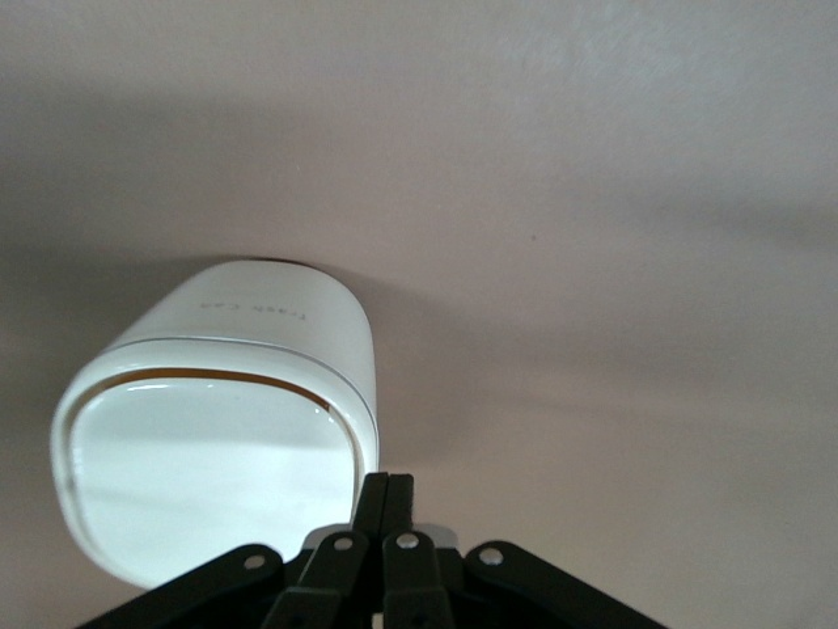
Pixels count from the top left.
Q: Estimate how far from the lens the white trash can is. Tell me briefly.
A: The depth of the white trash can is 195 mm.
